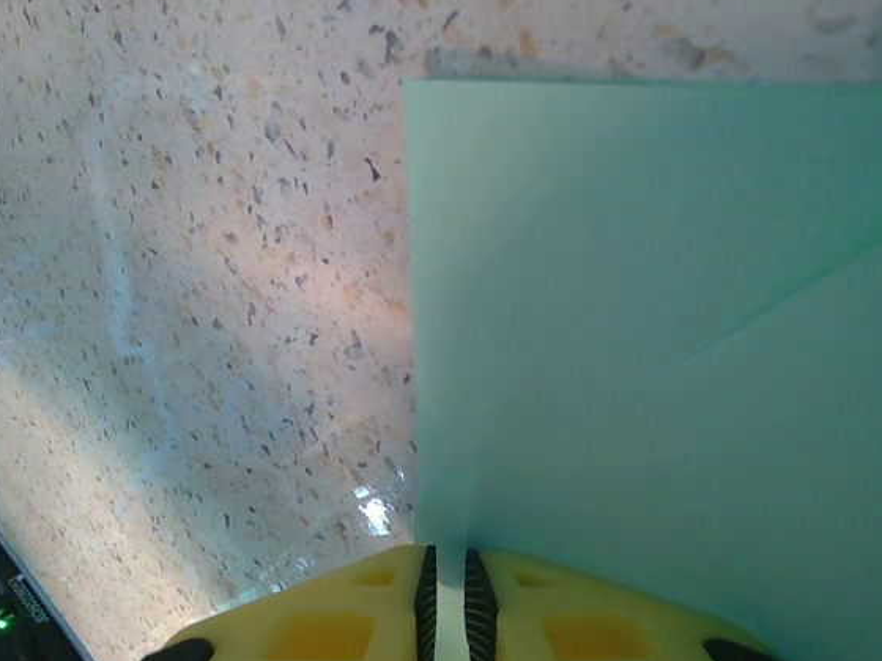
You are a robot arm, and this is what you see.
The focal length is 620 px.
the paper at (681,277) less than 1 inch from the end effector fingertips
No.

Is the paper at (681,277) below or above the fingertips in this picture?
Above.

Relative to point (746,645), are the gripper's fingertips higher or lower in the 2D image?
Higher.

